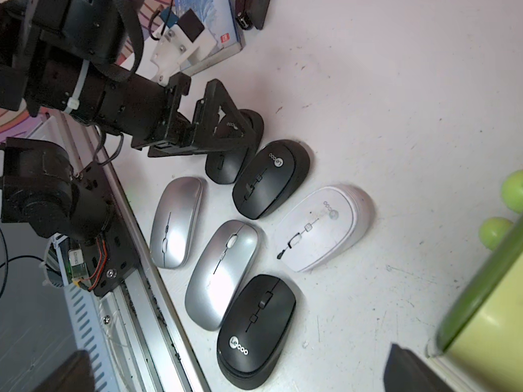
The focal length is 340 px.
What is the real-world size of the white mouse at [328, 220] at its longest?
10.7 cm.
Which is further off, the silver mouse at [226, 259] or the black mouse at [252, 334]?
The silver mouse.
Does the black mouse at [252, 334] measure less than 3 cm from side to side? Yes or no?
No.
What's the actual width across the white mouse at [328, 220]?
6.0 cm.
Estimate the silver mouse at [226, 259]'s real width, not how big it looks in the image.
5.3 cm.
